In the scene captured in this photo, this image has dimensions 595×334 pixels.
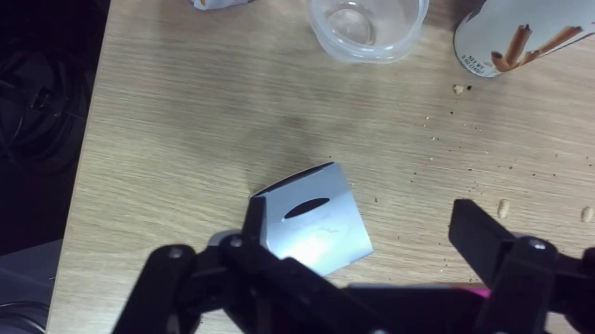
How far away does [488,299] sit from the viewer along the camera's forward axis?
0.263 ft

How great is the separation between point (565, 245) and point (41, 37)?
0.618m

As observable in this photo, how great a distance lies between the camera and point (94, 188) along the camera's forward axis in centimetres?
28.6

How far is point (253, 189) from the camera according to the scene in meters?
0.304

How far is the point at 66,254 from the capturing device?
0.923 feet

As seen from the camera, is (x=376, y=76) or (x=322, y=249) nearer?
(x=322, y=249)

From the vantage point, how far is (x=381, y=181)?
0.322 m

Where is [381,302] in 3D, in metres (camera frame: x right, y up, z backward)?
(0.022, -0.035, -0.089)

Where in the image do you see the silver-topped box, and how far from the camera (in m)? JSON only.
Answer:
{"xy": [320, 227], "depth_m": 0.227}

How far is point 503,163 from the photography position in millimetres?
337

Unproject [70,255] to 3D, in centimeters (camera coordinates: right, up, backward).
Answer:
(-18.7, -7.2, -28.2)

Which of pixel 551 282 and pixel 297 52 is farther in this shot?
pixel 297 52

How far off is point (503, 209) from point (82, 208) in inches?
15.08

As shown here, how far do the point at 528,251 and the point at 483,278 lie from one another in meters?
0.027

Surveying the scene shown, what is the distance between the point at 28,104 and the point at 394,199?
1.393 feet

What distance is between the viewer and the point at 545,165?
0.342 metres

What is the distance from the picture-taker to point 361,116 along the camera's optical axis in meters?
0.322

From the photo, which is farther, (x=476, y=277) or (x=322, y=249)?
(x=476, y=277)
